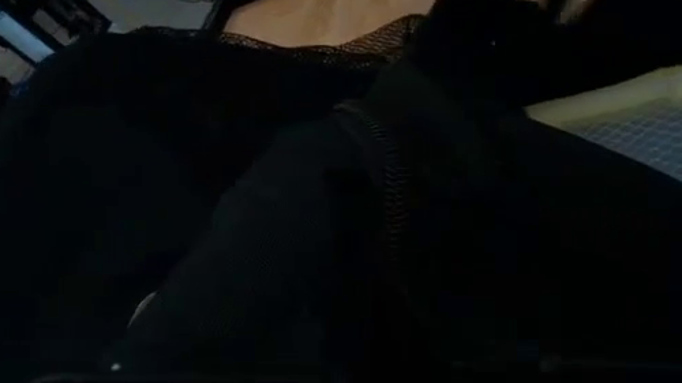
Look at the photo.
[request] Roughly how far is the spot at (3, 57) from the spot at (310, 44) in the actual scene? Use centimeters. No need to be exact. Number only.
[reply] 392
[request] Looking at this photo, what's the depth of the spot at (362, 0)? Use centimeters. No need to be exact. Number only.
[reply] 43
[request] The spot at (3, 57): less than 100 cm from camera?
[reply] no
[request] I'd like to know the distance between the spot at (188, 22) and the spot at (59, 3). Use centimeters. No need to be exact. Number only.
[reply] 99
